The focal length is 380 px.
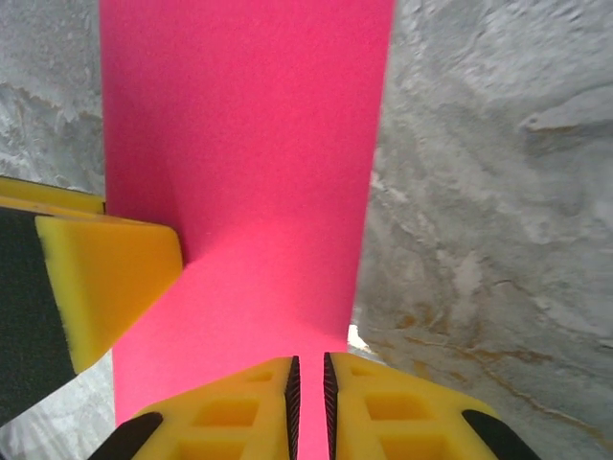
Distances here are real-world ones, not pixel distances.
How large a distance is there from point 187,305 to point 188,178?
0.041 metres

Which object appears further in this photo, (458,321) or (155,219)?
(155,219)

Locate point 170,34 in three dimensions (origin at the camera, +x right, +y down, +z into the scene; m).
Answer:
(-0.040, -0.057, 0.108)

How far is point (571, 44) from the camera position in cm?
6.6

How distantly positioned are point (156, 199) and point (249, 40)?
0.057 meters

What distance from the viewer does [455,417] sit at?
61 mm

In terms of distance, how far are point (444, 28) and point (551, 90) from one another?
25mm

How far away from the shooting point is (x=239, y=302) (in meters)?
0.115

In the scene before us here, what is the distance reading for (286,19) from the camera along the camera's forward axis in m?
0.092

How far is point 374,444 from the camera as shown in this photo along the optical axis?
0.178ft

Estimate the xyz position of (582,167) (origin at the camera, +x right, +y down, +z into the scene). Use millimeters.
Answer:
(50, -12, 68)

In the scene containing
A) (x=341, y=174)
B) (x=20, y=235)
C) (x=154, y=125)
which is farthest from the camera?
(x=154, y=125)

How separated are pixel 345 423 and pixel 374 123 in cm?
6.4

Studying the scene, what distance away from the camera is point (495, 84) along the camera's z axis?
0.073m

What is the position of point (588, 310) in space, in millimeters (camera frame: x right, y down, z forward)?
(54, 15, 71)

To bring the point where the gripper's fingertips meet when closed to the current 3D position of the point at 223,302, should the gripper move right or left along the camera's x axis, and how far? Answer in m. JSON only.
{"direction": "left", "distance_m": 0.027}

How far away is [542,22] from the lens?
0.067m

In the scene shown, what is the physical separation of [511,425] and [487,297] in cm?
3.0

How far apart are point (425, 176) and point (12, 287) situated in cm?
8.9

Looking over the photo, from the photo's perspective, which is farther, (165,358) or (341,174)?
(165,358)

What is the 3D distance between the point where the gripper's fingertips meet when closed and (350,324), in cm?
1.7

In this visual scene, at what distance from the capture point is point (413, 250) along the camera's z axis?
0.293ft

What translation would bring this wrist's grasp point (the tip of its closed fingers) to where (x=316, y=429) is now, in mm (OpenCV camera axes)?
(2, 25, 19)

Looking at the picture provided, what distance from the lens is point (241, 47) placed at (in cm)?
9.9

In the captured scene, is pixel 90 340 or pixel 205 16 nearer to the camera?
pixel 90 340

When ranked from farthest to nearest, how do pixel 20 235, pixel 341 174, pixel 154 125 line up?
pixel 154 125 → pixel 341 174 → pixel 20 235

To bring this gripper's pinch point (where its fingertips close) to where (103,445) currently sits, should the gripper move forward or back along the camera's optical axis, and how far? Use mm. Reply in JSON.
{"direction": "back", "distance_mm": 38}
